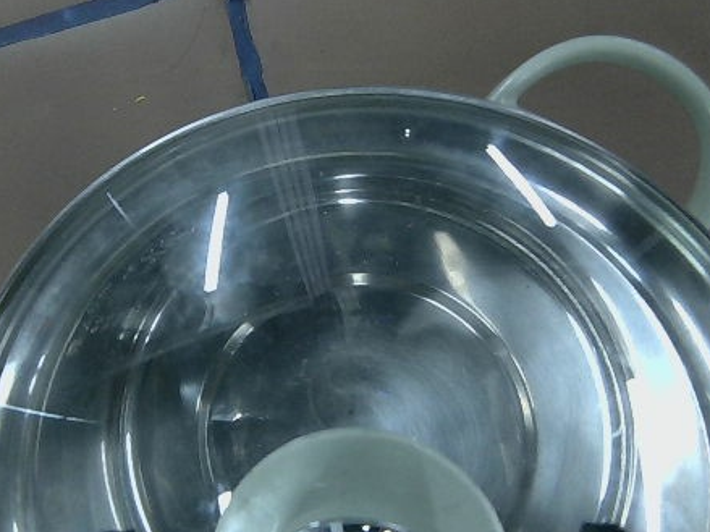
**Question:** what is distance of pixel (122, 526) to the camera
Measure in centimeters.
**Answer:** 26.2 centimeters

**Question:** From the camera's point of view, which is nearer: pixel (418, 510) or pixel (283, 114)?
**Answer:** pixel (418, 510)

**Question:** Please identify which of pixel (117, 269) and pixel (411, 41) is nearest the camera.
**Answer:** pixel (117, 269)

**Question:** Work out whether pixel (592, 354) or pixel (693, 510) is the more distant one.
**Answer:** pixel (592, 354)

